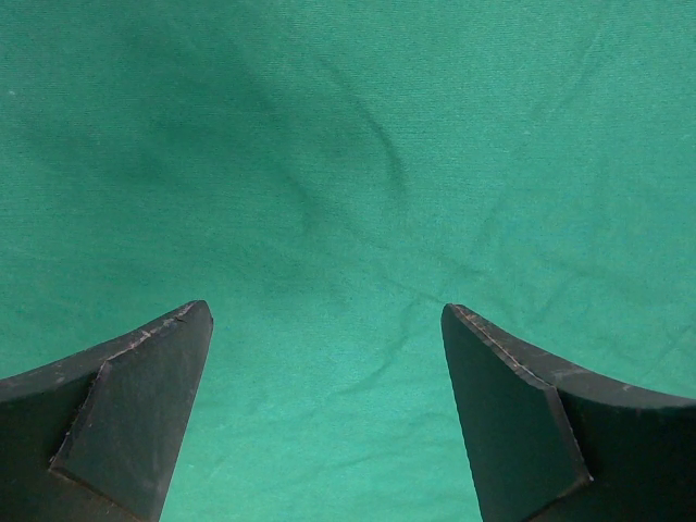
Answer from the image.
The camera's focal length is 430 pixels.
> Which is nearest the camera out of pixel (488, 493) and pixel (214, 227)?
pixel (488, 493)
> What's the as-the-crow-flies distance from the drape located at (326, 163) to pixel (426, 34) (cm)? Leave out the unit.
7.0
> How long would a straight line from pixel (265, 141) to pixel (214, 227) be (cm)? Leave out the unit.
4.9
> The drape located at (326, 163) is how far from the camera (cm)? Leave out the unit.
20.1
> camera to pixel (265, 141) distance pls
Measure in cm. Leave out the unit.
19.3
> depth from camera for pixel (427, 152)
Measure in cm. Leave out the unit.
20.6
> Say the depth of pixel (44, 328). Measure in cm. Leave out the unit.
21.8
> how far apart pixel (488, 493) and pixel (427, 152)
Measure in cm. Leave out the unit.
15.0
